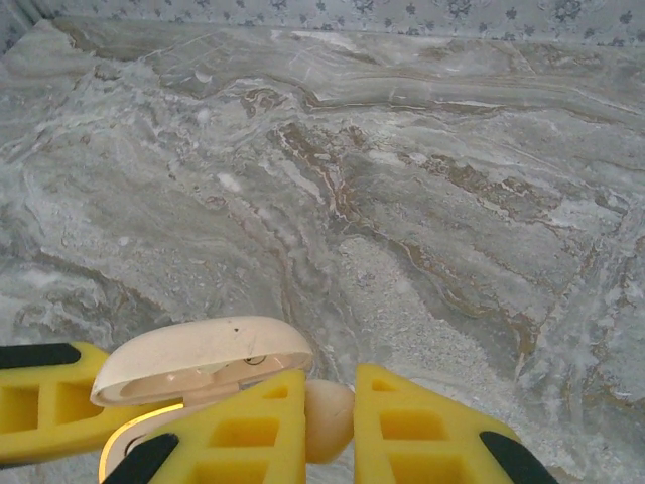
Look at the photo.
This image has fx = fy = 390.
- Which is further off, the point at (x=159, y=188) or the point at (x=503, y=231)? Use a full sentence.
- Of the point at (x=159, y=188) and the point at (x=503, y=231), the one with the larger depth is the point at (x=159, y=188).
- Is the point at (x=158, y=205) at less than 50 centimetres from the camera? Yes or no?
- yes
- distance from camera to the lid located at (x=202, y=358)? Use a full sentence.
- The camera sees the lid located at (x=202, y=358) at a depth of 8.9 centimetres.
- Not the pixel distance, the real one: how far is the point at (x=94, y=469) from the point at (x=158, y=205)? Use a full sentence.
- A string stretched from the point at (x=94, y=469) to the point at (x=158, y=205) would measure 22.9 centimetres.
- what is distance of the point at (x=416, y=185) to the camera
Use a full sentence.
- The point at (x=416, y=185) lies at roughly 36.5 centimetres from the camera.
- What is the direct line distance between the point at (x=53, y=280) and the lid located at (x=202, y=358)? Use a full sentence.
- The lid located at (x=202, y=358) lies at a distance from the point at (x=53, y=280) of about 35.0 centimetres.
